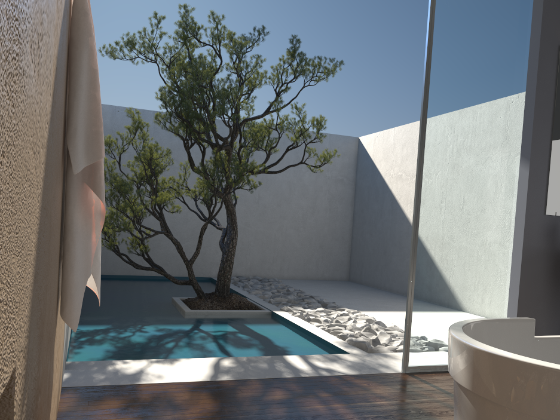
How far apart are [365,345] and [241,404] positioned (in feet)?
6.05

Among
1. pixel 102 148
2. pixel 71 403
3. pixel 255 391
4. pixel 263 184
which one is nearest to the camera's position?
pixel 102 148

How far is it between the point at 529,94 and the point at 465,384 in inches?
126

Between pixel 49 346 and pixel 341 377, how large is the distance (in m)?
2.21

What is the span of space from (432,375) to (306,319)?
2.06 meters

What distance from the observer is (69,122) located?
6.81ft

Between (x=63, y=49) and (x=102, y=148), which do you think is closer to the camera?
(x=63, y=49)

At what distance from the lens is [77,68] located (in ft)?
6.94

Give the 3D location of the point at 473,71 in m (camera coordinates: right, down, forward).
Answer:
(1.42, -1.01, 3.94)

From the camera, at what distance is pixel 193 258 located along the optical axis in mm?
6116

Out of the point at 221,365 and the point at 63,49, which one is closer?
the point at 63,49

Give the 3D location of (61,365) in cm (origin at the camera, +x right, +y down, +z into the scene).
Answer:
(-117, 83, 277)

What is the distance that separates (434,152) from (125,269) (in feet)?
20.6

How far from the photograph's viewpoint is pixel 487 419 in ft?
4.63

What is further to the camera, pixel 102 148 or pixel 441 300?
pixel 441 300

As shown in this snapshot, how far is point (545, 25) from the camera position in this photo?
4017mm

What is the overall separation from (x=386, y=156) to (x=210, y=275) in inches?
145

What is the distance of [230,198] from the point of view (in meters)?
6.38

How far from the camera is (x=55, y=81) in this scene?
154 centimetres

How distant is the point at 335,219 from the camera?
1004cm

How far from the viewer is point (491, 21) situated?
13.1ft

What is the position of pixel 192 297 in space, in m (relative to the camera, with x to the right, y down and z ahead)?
(-1.13, 1.13, 6.77)

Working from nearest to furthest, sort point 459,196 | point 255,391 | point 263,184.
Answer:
point 255,391, point 459,196, point 263,184
